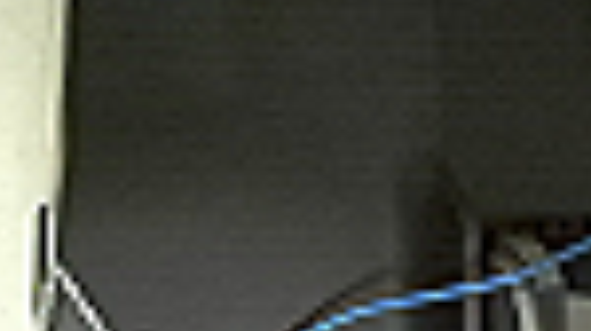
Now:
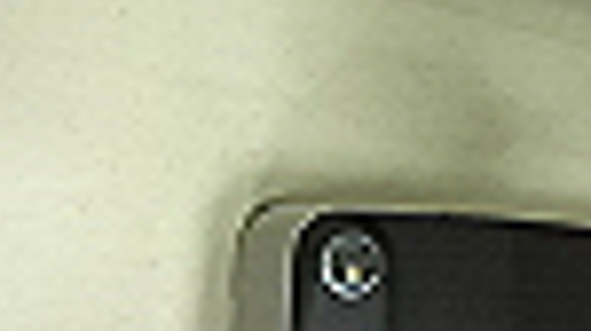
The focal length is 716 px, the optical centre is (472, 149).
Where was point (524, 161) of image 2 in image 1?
out of view
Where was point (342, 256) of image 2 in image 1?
out of view
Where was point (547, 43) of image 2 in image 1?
out of view
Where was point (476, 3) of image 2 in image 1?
out of view
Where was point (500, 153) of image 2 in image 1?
out of view
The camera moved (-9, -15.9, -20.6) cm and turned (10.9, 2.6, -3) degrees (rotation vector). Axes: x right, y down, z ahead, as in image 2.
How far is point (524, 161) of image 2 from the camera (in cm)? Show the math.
Match in image 1: out of view, so can't triangulate
Depth ≈ 108.9 cm
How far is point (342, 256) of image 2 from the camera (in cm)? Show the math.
Match in image 1: out of view, so can't triangulate
Depth ≈ 63.1 cm
